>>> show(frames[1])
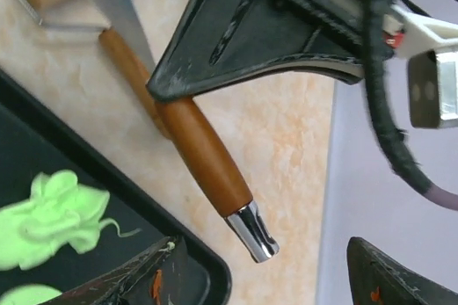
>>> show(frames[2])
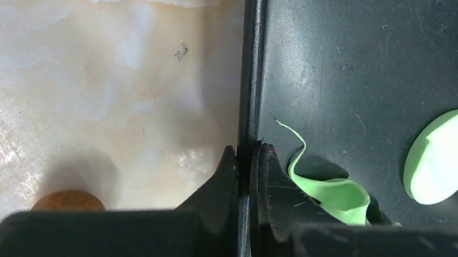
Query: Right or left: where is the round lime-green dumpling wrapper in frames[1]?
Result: left
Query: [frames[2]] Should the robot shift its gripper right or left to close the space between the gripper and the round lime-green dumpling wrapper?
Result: right
